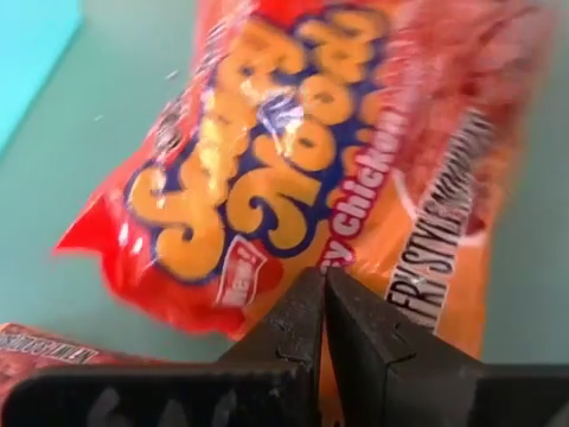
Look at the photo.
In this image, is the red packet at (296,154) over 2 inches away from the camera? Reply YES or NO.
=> YES
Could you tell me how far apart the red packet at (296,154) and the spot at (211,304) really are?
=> ~1.8 inches
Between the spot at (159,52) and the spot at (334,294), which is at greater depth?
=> the spot at (159,52)
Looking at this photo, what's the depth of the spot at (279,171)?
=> ~3.9 inches
